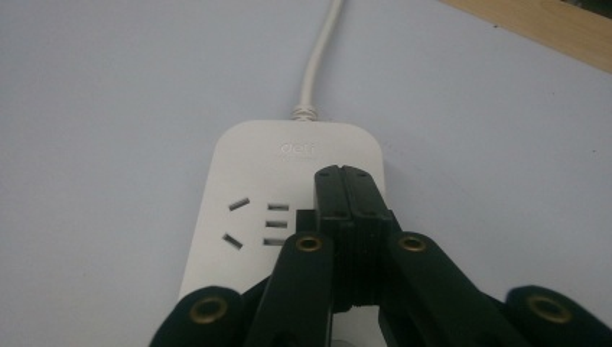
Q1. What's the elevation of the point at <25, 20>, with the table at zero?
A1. 0 millimetres.

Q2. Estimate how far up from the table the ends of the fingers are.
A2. 35 millimetres.

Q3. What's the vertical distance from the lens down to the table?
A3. 136 millimetres.

